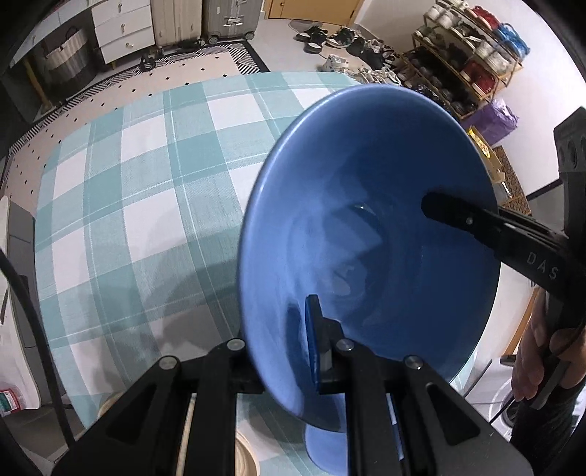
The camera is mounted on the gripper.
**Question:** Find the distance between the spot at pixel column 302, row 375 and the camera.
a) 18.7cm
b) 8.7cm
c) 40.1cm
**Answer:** b

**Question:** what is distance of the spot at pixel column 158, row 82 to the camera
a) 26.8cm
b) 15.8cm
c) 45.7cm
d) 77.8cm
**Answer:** d

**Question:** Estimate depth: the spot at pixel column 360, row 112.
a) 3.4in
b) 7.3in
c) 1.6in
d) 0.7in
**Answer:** a

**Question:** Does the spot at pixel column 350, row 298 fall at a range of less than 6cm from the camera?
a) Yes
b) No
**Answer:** b

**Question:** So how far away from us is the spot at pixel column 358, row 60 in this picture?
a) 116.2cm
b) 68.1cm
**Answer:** a

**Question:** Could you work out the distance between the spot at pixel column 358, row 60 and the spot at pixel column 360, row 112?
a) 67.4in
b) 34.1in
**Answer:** a

